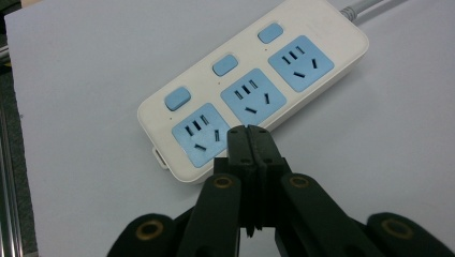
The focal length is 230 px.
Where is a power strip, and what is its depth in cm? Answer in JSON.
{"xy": [284, 59], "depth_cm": 16.5}
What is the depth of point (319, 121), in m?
0.180
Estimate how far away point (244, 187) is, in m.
0.081
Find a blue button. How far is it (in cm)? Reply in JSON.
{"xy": [272, 31], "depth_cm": 17.1}
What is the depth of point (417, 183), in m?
0.162
